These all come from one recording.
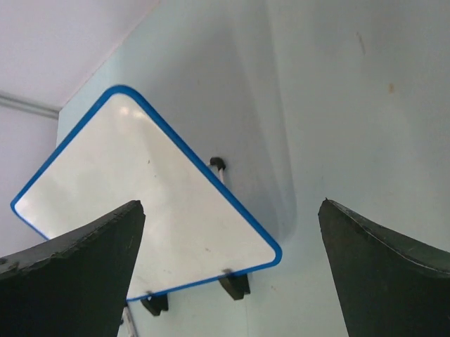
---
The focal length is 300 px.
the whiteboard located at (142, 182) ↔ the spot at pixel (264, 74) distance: 195 millimeters.
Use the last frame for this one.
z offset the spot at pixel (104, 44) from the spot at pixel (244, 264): 394 millimeters.
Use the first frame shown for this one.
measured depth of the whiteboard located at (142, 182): 280 millimeters.
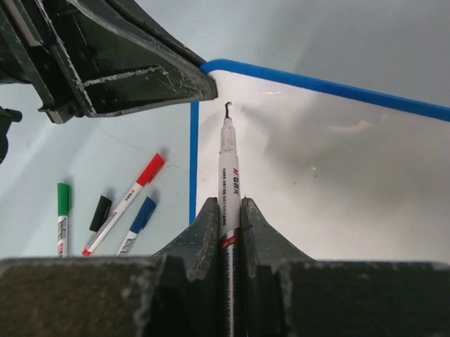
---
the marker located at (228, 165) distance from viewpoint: 146 millimeters.
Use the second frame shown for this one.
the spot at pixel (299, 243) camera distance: 220 millimeters.
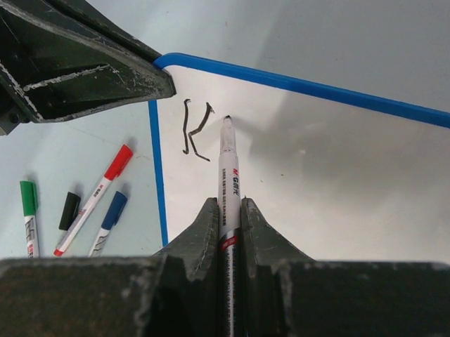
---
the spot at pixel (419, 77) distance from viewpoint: 313 millimeters.
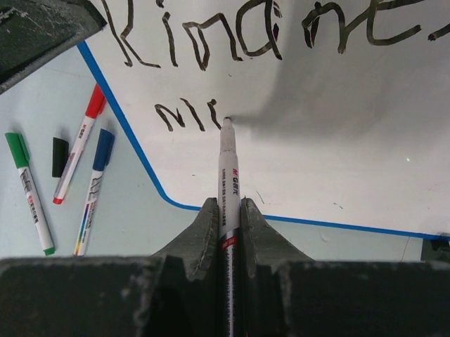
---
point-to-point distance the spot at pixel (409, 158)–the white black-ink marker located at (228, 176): 107 millimeters.
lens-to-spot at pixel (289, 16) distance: 122 millimeters.
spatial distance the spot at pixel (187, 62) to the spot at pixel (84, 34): 49 millimeters.
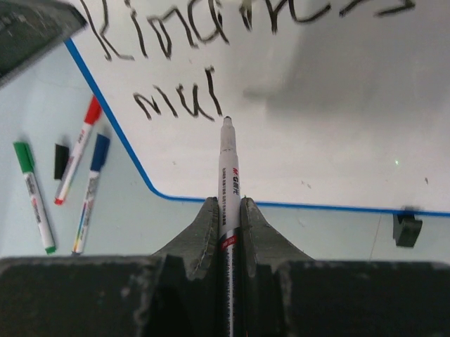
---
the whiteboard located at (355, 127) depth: 185 millimeters.
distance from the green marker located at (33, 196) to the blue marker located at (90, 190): 78 millimeters.
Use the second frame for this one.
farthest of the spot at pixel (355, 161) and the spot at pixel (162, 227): The spot at pixel (162, 227).
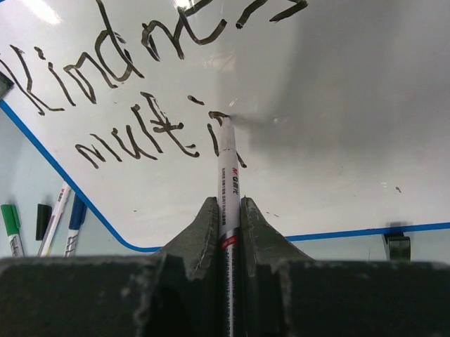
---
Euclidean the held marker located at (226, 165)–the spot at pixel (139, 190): 105 millimeters.
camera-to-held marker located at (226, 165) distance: 139 millimeters.
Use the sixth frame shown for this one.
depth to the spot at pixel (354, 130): 161 millimeters.
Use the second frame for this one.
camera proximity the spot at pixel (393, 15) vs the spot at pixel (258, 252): The spot at pixel (258, 252).
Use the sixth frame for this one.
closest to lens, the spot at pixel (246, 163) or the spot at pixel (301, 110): The spot at pixel (301, 110).
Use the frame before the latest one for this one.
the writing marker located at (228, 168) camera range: 145 millimeters.
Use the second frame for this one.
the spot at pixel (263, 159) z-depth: 198 millimeters.
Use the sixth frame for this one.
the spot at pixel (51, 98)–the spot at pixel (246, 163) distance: 122 millimeters.
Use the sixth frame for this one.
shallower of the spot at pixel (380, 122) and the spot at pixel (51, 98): The spot at pixel (380, 122).
